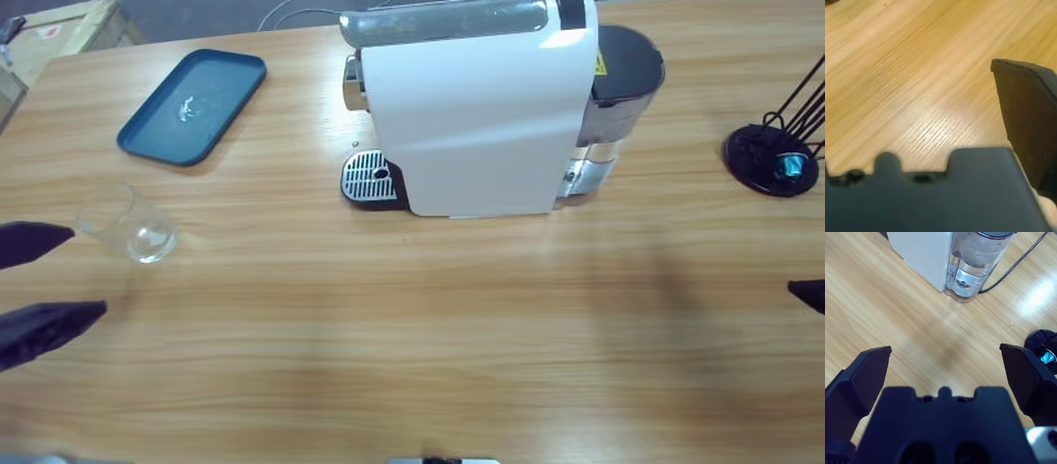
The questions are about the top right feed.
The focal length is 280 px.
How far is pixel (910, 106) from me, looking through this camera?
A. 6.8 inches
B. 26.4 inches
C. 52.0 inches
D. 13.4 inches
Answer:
D
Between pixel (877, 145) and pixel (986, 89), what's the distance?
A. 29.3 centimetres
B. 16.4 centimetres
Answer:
B
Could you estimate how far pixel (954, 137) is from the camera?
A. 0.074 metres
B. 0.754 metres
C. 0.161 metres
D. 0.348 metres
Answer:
D
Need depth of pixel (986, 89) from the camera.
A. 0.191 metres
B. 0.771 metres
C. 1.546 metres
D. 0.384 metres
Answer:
D
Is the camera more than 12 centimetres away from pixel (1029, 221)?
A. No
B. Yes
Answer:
A
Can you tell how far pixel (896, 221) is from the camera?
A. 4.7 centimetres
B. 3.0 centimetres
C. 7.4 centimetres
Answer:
A
